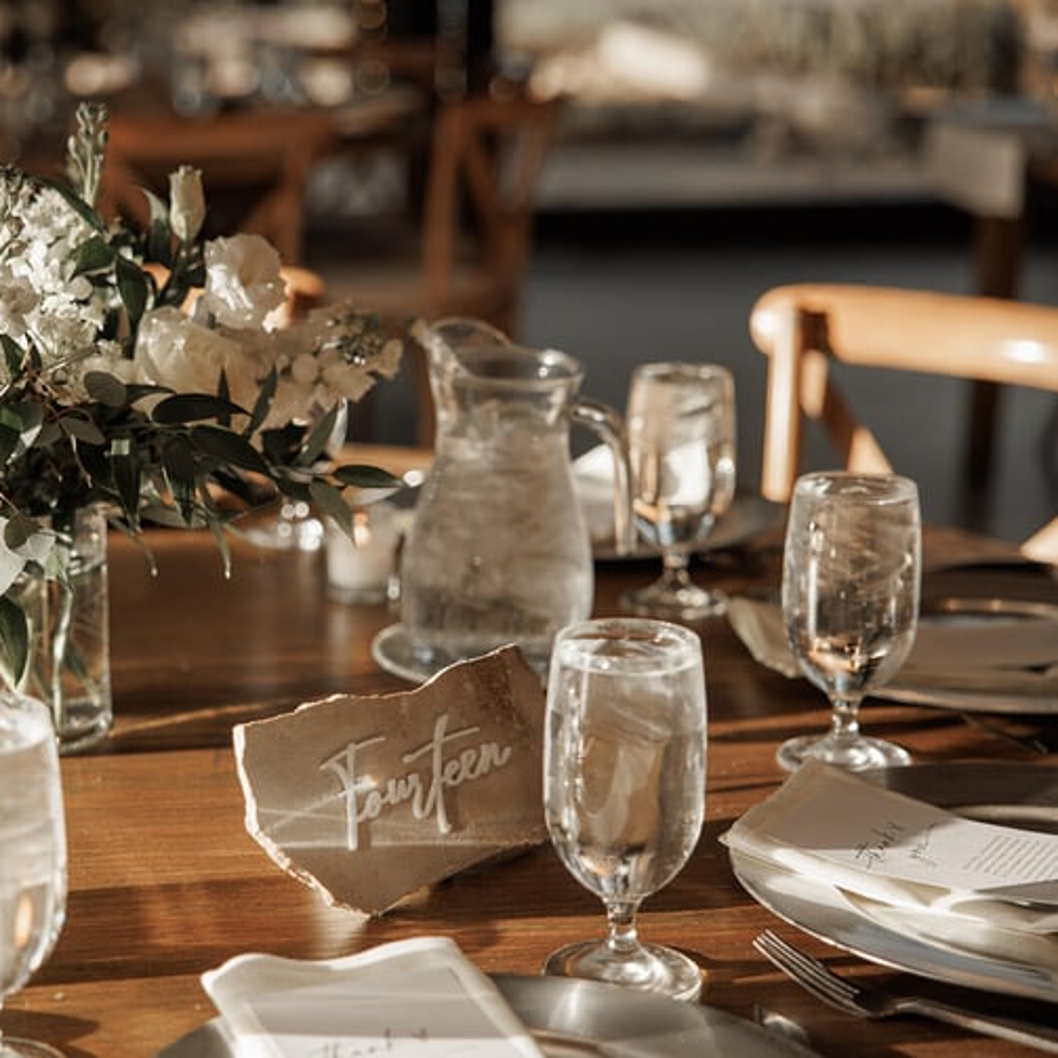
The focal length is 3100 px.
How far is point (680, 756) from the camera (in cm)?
147.5
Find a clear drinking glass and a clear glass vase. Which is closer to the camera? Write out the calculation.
Clear drinking glass: at (625, 783), depth: about 147.3 cm
Clear glass vase: at (49, 638), depth: about 178.9 cm
Depths: 147.3 < 178.9
Closer: clear drinking glass
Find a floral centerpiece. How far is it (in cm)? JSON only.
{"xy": [3, 364], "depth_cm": 165.8}
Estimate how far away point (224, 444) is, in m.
1.709
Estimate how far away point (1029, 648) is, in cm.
193.2
